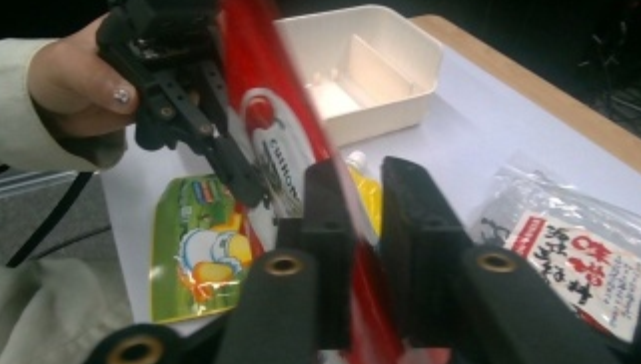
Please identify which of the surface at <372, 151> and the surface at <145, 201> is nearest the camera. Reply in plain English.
Closer: the surface at <145, 201>

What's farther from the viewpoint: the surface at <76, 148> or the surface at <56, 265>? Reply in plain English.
The surface at <56, 265> is the farther one.

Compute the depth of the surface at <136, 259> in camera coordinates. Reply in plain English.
Depth: 14.0 inches.

